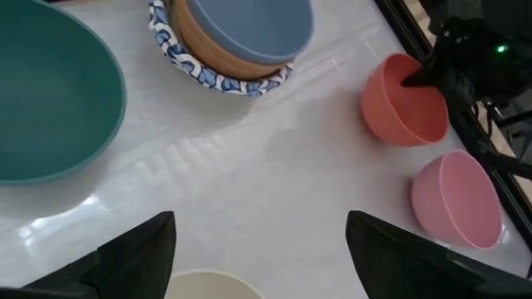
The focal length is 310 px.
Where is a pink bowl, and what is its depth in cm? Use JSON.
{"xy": [454, 199], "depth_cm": 52.5}
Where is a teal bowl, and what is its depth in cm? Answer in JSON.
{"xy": [27, 85], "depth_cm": 27.8}
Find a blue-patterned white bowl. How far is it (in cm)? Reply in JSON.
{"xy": [229, 85], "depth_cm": 33.6}
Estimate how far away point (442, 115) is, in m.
0.49
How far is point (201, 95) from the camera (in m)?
0.38
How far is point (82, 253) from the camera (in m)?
0.28
